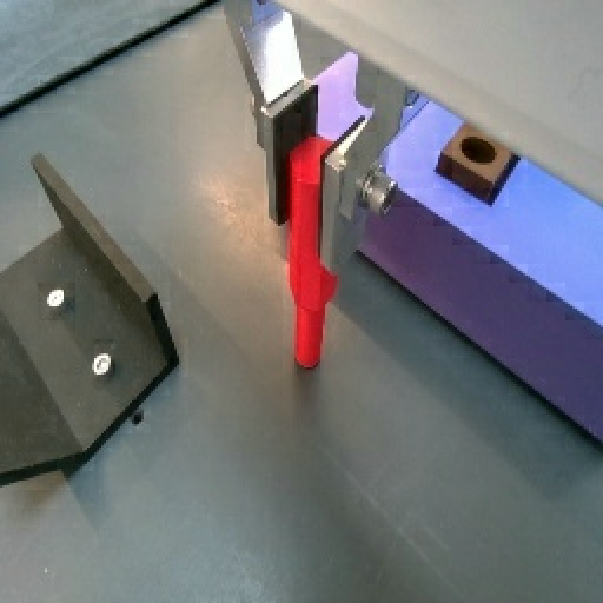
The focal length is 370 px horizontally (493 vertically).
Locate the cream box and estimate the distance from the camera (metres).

Cream box not found

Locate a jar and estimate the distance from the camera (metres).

Not in this picture

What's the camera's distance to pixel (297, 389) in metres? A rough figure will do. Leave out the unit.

0.20

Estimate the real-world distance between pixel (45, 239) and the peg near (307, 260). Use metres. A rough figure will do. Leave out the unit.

0.19

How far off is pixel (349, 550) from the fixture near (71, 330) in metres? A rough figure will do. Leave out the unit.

0.17

